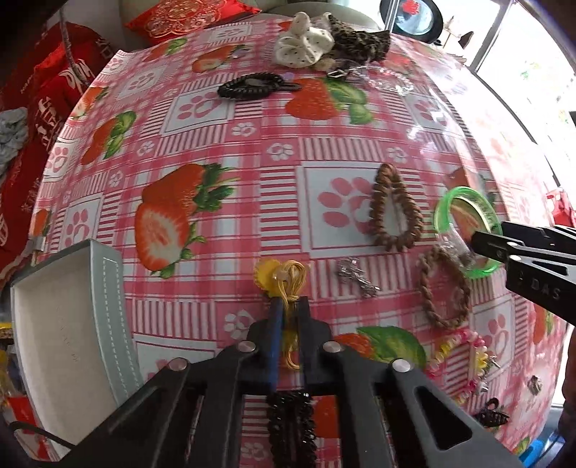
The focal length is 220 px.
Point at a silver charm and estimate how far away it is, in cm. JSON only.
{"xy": [356, 275], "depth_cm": 13.4}
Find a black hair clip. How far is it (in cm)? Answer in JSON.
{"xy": [290, 425], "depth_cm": 10.2}
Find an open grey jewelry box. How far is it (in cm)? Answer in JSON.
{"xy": [104, 306], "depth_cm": 10.1}
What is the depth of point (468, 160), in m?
0.165
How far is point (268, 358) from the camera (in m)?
0.074
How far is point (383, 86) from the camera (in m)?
0.191
